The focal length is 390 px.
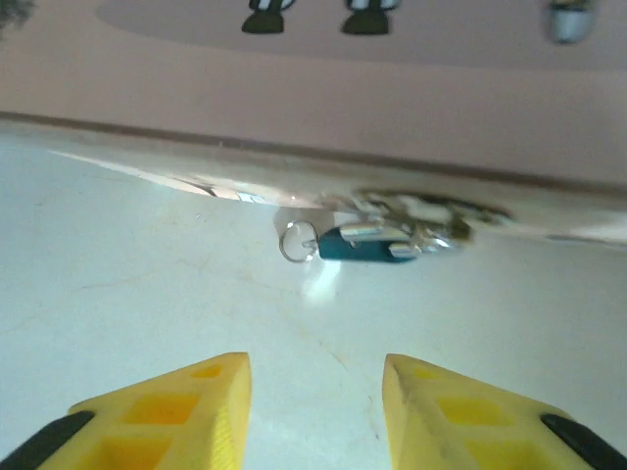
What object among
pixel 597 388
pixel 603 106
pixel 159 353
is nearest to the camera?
pixel 603 106

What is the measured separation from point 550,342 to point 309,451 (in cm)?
8.9

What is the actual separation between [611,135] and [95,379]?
18.8cm

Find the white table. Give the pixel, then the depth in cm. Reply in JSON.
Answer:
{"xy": [147, 294], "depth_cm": 15.7}

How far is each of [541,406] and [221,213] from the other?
11.9 centimetres

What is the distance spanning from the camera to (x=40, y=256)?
17.4cm

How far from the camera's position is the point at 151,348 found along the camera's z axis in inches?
6.12

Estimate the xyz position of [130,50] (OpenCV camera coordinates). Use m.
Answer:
(-0.030, -0.030, 0.063)

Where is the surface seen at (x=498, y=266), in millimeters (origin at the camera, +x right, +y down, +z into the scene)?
(60, 10, 123)

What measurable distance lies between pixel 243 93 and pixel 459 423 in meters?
0.07

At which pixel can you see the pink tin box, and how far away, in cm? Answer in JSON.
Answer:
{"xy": [392, 88], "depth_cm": 5.0}

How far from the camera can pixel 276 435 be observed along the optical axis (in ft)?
0.46

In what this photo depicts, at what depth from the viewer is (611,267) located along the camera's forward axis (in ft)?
0.38

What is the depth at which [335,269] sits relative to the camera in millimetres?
137

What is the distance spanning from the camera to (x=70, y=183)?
171 millimetres

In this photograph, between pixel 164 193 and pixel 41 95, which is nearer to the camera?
pixel 41 95

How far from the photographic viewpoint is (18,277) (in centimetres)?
17.7

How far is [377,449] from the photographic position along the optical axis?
130 millimetres
